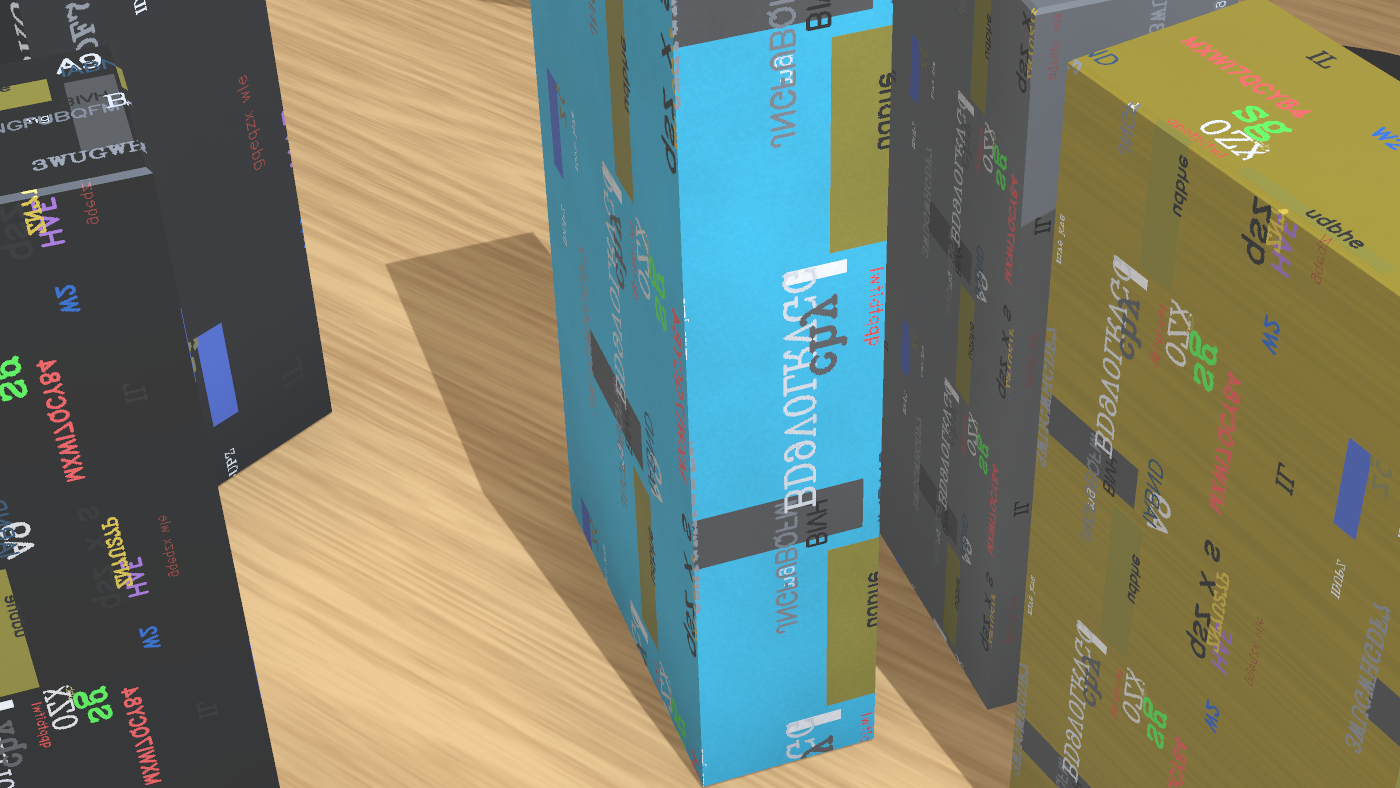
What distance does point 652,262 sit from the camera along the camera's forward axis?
411mm

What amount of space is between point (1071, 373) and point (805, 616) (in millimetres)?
93

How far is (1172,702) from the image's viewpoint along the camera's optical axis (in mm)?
390

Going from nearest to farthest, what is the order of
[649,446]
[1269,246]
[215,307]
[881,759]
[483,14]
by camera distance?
[1269,246] < [649,446] < [881,759] < [215,307] < [483,14]

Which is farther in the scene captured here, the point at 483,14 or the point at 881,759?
the point at 483,14

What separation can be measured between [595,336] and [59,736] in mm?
136

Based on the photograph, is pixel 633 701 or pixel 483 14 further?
pixel 483 14

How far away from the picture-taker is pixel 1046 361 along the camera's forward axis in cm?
38.8

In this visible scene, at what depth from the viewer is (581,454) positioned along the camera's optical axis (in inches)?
20.25

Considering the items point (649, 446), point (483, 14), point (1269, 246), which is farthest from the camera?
point (483, 14)

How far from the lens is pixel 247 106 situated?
50.9cm

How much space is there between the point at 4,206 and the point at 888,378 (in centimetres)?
21.9

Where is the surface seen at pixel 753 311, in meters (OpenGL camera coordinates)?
(0.009, 0.014, -0.403)

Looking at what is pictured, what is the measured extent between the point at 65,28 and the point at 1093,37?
20.5cm

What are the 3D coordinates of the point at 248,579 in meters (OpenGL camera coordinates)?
(-0.102, -0.042, -0.526)

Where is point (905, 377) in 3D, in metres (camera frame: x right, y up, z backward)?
(0.043, 0.003, -0.489)

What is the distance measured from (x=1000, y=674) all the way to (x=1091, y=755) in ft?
0.202

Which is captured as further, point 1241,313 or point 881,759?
point 881,759

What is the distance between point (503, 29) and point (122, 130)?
381 millimetres

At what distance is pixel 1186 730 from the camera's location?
0.389 meters

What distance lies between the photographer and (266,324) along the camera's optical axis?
0.541 metres

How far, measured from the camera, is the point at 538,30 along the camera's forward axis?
1.499 ft

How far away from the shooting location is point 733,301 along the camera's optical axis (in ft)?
1.313
